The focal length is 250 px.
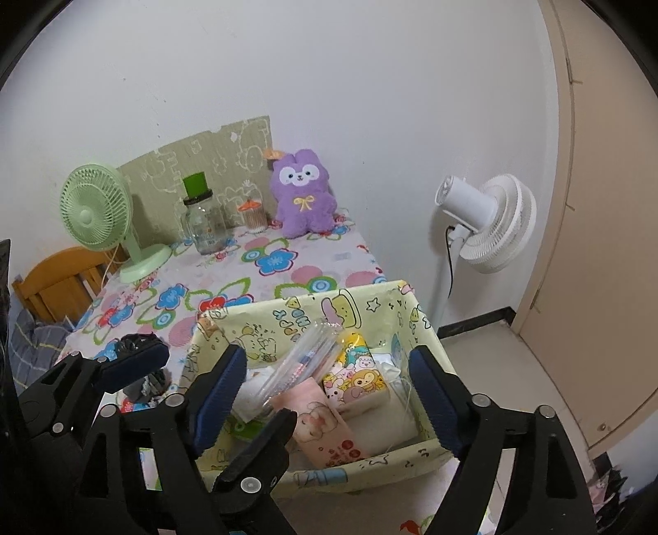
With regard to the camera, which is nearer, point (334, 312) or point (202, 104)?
point (334, 312)

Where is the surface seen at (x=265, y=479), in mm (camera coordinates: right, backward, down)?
(-22, -70, 72)

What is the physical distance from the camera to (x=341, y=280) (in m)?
0.405

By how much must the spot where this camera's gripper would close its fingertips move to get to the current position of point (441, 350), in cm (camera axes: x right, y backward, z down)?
(7.8, -2.9, 1.1)

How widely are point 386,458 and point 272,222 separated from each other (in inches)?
24.13

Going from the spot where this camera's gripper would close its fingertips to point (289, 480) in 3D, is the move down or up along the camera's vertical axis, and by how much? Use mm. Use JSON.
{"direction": "down", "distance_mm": 67}

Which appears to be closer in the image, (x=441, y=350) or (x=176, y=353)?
(x=441, y=350)

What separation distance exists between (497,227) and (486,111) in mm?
410

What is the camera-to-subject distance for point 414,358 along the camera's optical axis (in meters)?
0.107

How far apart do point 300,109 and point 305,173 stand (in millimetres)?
183

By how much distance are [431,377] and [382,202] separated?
67.0cm

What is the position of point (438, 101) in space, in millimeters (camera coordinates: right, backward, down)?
(312, -526, -506)

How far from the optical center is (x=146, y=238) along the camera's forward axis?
2.067ft

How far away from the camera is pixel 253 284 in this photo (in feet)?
1.391

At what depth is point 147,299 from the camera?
0.431 m

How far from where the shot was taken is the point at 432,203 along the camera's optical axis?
2.337ft

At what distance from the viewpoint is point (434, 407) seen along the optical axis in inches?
3.21

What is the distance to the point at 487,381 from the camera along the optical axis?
0.910 m

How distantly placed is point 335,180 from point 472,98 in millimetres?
516

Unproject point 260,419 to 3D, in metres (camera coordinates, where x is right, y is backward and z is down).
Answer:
(-0.057, -0.189, 0.118)

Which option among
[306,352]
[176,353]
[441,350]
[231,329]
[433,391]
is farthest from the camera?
[176,353]

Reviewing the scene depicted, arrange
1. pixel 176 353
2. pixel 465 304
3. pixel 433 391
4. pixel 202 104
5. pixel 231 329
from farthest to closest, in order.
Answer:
pixel 465 304
pixel 202 104
pixel 176 353
pixel 231 329
pixel 433 391

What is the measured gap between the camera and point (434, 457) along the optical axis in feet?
0.342

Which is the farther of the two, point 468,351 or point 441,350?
point 468,351

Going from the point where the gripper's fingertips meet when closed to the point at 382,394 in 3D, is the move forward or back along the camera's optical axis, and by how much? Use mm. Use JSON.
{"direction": "forward", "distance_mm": 54}

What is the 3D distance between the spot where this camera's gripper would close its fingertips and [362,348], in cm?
10.0

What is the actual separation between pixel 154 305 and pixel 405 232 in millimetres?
709
